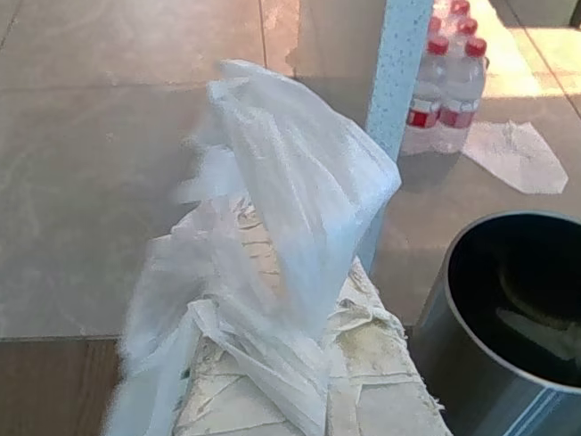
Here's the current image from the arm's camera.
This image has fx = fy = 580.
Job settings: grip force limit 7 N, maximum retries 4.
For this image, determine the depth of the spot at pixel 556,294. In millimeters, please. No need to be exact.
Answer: 634 millimeters
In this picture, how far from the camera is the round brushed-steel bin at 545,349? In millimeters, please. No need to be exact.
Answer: 649 millimeters
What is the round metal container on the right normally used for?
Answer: It is normally used for holding rubbish.
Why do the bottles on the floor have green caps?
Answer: The caps on those bottles are actually red.
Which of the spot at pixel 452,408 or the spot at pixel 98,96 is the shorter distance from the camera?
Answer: the spot at pixel 452,408
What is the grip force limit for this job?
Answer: The grip force limit is 7 N.
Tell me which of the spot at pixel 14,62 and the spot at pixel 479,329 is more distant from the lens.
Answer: the spot at pixel 14,62
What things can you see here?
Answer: Plastic bag, capped bottles, round metal bin, white paper-like sheet, tiled floor.
